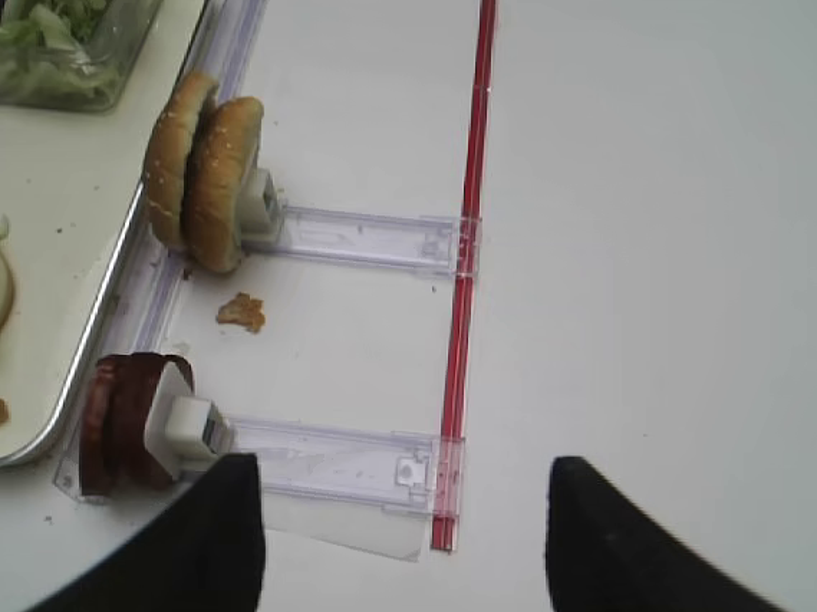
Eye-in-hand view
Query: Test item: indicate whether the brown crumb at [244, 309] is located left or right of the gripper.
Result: left
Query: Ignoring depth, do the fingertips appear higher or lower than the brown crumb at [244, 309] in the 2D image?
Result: lower
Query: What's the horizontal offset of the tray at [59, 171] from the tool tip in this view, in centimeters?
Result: left: 20
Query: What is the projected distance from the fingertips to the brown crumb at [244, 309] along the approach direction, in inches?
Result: 10
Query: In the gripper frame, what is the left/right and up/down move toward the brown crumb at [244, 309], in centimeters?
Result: left: 9 / down: 6
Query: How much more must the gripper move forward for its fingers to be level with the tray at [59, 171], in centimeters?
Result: 33
